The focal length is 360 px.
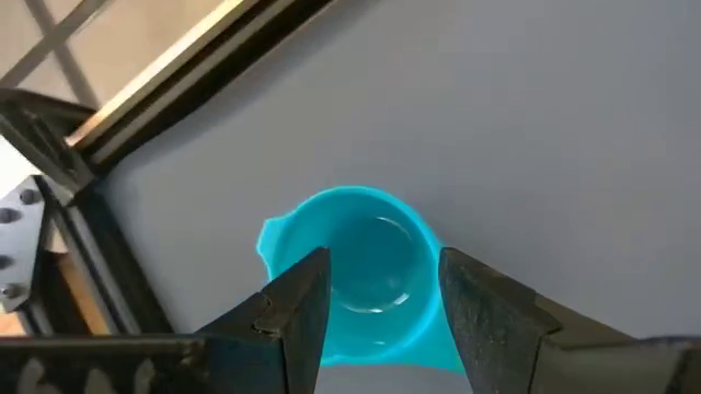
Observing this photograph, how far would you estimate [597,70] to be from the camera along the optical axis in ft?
0.529

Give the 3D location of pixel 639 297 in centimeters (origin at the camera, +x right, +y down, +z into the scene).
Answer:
(12.9, 4.4, 15.8)

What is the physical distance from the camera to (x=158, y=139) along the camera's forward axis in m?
0.214

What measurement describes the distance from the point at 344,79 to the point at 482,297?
144 mm

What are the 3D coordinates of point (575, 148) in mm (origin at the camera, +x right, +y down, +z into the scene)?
(103, -24, 164)

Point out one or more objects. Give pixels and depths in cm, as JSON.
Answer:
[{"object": "light blue cup", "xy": [362, 273], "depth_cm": 17.8}]

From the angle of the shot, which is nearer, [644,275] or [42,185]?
[644,275]

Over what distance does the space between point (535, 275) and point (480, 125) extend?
7.7 centimetres

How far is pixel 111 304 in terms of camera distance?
206 mm

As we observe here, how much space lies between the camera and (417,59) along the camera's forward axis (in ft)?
0.590

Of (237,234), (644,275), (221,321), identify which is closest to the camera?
(221,321)

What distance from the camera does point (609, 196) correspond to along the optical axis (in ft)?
0.526

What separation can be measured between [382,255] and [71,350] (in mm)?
148

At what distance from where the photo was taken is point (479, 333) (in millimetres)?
79

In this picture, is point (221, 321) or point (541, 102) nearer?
point (221, 321)

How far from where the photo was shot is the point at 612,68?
0.160 metres

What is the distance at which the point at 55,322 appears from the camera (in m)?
0.211
